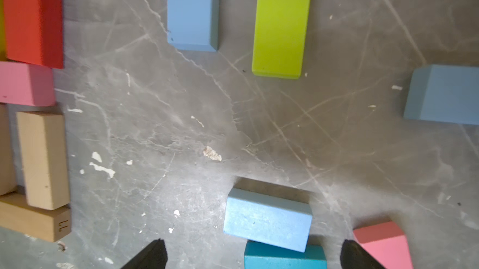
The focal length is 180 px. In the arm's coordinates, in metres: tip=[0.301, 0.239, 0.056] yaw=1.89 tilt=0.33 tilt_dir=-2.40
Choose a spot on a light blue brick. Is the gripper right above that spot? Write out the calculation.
Light blue brick: at (264, 218)
Where the gripper would land: (257, 213)
Offset right in the image ≈ 0.005 m
Offset up in the image ≈ -0.003 m
Image right, in the arm's axes = (cos(yaw), sin(yaw)) = (cos(1.89), sin(1.89)) = (-0.314, 0.949)
Image up, in the arm's axes = (-sin(yaw), cos(yaw)) = (-0.949, -0.314)
Move = offset right × image right + offset up × image up = 0.005 × (-0.314, 0.949) + (-0.003) × (-0.949, -0.314) = (0.001, 0.006) m
Goal = tip + move = (0.301, 0.239) + (0.001, 0.006) = (0.302, 0.245) m
Length of the move = √(0.001² + 0.006²) = 0.006 m
Lined up (within 0.02 m)? 0.006 < 0.02, so yes
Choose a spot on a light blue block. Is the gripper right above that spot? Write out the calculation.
Light blue block: at (455, 94)
Where the gripper would land: (257, 213)
Offset right in the image ≈ 0.111 m
Offset up in the image ≈ 0.077 m
Image right, in the arm's axes = (cos(yaw), sin(yaw)) = (cos(1.89), sin(1.89)) = (-0.314, 0.949)
Image up, in the arm's axes = (-sin(yaw), cos(yaw)) = (-0.949, -0.314)
Move = offset right × image right + offset up × image up = 0.111 × (-0.314, 0.949) + 0.077 × (-0.949, -0.314) = (-0.108, 0.081) m
Goal = tip + move = (0.301, 0.239) + (-0.108, 0.081) = (0.193, 0.320) m
Length of the move = √((-0.108)² + 0.081²) = 0.135 m
Lined up (within 0.02 m)? 0.135 ≥ 0.02, so no
